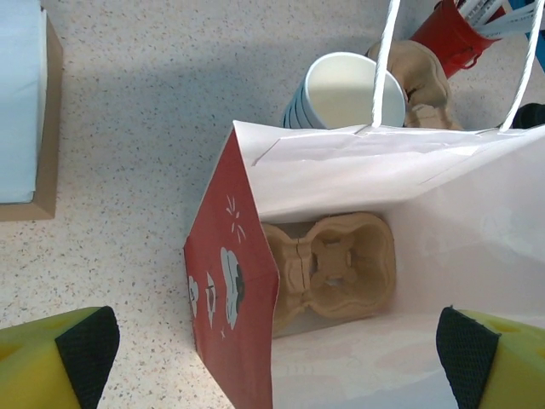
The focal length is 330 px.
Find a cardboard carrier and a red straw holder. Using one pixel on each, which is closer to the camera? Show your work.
Cardboard carrier: at (336, 267), depth ≈ 38.6 cm
Red straw holder: at (451, 30), depth ≈ 44.6 cm
Comparison: 38.6 < 44.6
Closer to the camera: cardboard carrier
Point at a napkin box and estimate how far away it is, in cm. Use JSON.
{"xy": [22, 111], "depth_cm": 29.3}
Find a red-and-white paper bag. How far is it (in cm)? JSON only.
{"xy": [357, 187], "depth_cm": 26.1}
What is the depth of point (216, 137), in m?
0.41
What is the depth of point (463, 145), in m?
0.20
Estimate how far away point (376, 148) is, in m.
0.17
